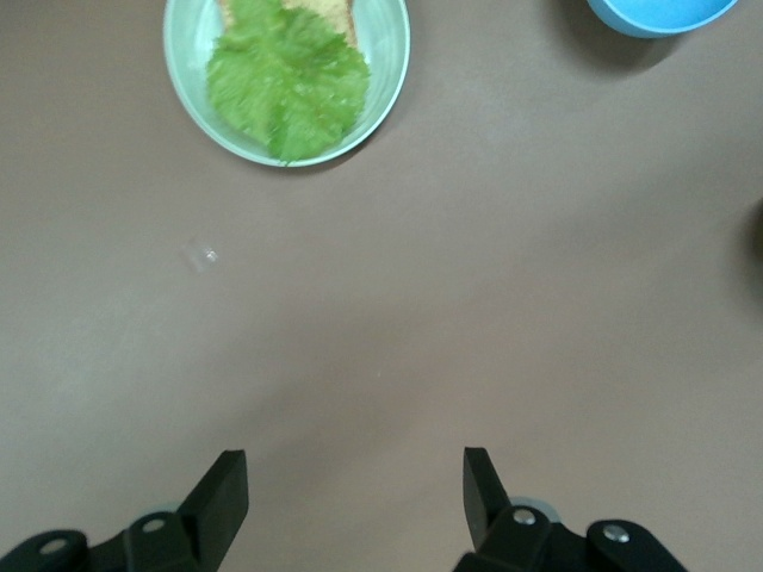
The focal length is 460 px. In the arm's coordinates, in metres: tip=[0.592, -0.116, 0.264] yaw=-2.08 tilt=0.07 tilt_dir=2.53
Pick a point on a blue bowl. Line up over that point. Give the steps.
Blue bowl: at (639, 18)
Going straight down, the gripper lands at: (376, 312)
Offset right in the image ≈ 0.222 m
Offset up in the image ≈ 0.246 m
Image right, in the arm's axes = (cos(yaw), sin(yaw)) = (cos(-2.08), sin(-2.08)) = (-0.487, -0.873)
Image up, in the arm's axes = (-sin(yaw), cos(yaw)) = (0.873, -0.487)
Move = offset right · image right + offset up · image up = 0.222 · (-0.487, -0.873) + 0.246 · (0.873, -0.487) = (0.107, -0.314) m
New position = tip + move = (0.592, -0.116) + (0.107, -0.314) = (0.699, -0.430) m
Distance to move = √(0.107² + (-0.314)²) = 0.332 m
Lined up before the move (within 0.02 m)? 0.332 ≥ 0.02, so no
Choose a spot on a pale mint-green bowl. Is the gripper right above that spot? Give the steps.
Pale mint-green bowl: at (192, 20)
Going straight down, the gripper lands at: (376, 312)
Offset right in the image ≈ -0.148 m
Offset up in the image ≈ 0.253 m
Image right, in the arm's axes = (cos(yaw), sin(yaw)) = (cos(-2.08), sin(-2.08)) = (-0.487, -0.873)
Image up, in the arm's axes = (-sin(yaw), cos(yaw)) = (0.873, -0.487)
Move = offset right · image right + offset up · image up = -0.148 · (-0.487, -0.873) + 0.253 · (0.873, -0.487) = (0.293, 0.006) m
New position = tip + move = (0.592, -0.116) + (0.293, 0.006) = (0.885, -0.110) m
Distance to move = √(0.293² + 0.006²) = 0.293 m
Lined up (within 0.02 m)? 0.293 ≥ 0.02, so no
